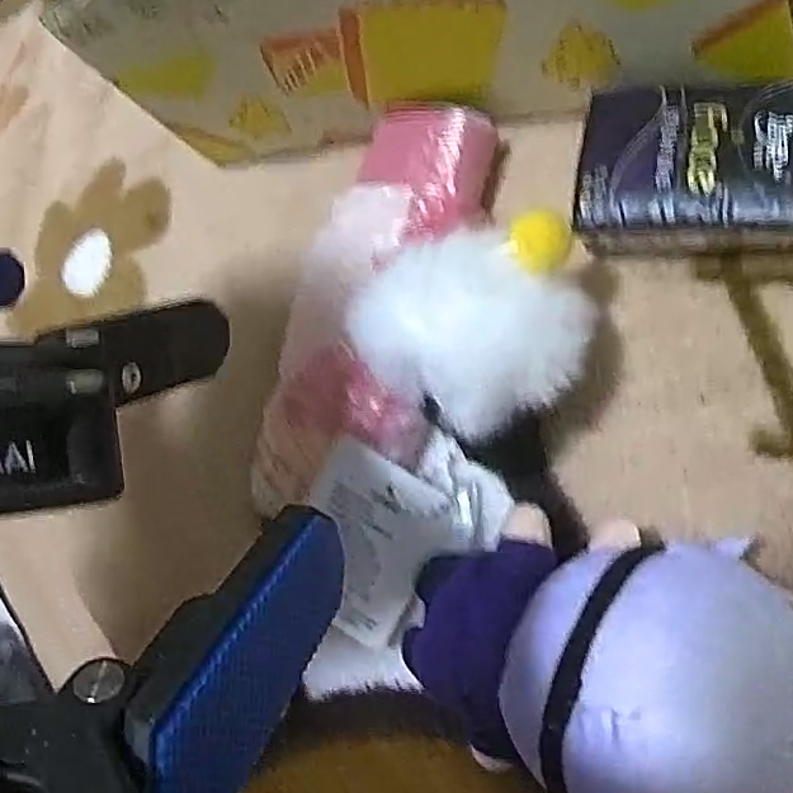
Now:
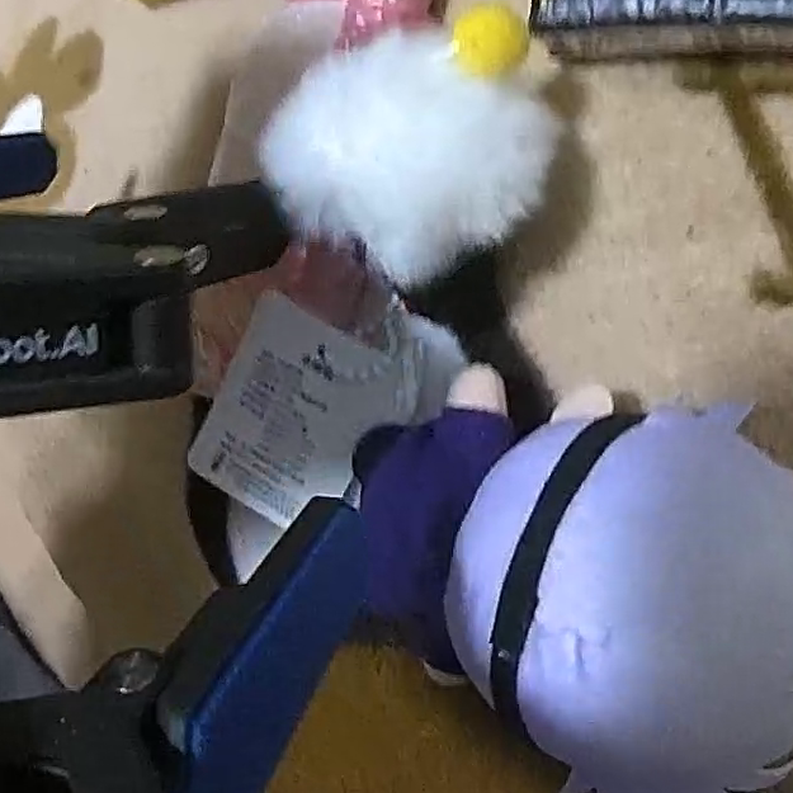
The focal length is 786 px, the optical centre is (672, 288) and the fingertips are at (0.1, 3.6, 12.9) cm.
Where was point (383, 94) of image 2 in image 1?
[458, 284]
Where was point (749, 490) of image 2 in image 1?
[750, 601]
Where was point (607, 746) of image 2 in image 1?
out of view
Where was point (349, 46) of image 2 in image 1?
[420, 235]
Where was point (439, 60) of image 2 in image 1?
[501, 255]
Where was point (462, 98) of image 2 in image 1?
[519, 287]
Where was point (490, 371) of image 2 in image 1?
[537, 509]
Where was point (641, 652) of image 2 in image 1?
[664, 724]
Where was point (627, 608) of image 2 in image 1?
[654, 690]
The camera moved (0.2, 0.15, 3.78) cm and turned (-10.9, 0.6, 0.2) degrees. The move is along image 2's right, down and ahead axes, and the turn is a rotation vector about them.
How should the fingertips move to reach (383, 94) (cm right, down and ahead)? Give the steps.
Match in image 1: (458, 284)
Lens distortion: too large to triangulate
Depth by eye ≈ 13.8 cm
Right of the camera ≈ -5.5 cm
Down from the camera ≈ -3.7 cm
From the fingertips = (right, down, depth) − fingertips = (-5.5, -3.7, 13.8) − (0.1, 3.6, 12.9) = (-5.6, -7.3, 0.9) cm
Would closing now pinch that exact spot? no
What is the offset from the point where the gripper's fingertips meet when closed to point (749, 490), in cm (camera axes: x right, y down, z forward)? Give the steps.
Match in image 1: (750, 601)
Lens distortion: too large to triangulate
Depth by eye ≈ 12.7 cm
Right of the camera = (x − centre x) × depth / focal length = (749 − 672) × 12.7 / 786 = 1.2 cm
Down from the camera = (y − centre y) × depth / focal length = (490 − 288) × 12.7 / 786 = 3.3 cm
From the fingertips = (right, down, depth) − fingertips = (1.2, 3.3, 12.7) − (0.1, 3.6, 12.9) = (1.1, -0.3, -0.2) cm
Would closing now pinch that exact spot? yes
